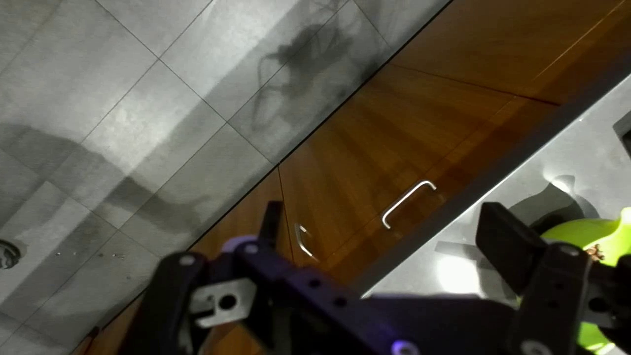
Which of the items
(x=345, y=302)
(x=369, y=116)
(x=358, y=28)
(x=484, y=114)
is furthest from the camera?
(x=358, y=28)

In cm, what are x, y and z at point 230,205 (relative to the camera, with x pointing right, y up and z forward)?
(-33.9, -10.7, 142.1)

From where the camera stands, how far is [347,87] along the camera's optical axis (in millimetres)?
1306

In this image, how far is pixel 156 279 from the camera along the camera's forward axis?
99 mm

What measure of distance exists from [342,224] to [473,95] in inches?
14.22

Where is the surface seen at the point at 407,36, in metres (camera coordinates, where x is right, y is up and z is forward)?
(0.319, 0.498, 1.264)

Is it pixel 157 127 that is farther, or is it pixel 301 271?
pixel 157 127

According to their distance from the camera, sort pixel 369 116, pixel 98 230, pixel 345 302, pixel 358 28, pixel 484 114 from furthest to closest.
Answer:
pixel 98 230, pixel 358 28, pixel 369 116, pixel 484 114, pixel 345 302

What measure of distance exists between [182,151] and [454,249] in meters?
1.08

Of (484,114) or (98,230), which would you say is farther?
(98,230)

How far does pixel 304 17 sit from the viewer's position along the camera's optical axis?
120.0cm

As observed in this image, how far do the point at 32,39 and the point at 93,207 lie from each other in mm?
587

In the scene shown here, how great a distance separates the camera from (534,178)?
486 mm

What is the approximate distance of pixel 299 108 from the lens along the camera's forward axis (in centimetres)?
131.5

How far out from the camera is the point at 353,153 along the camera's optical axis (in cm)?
94.0

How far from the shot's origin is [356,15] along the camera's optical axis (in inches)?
47.99

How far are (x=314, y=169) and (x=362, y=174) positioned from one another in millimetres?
267

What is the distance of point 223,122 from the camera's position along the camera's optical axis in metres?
1.30

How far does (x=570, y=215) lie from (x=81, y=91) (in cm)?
136.2

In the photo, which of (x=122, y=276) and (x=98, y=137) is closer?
(x=98, y=137)

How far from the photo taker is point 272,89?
1.28 metres

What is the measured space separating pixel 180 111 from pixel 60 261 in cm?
78.4

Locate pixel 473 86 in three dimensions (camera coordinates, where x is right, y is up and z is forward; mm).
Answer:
(316, 187, 730)
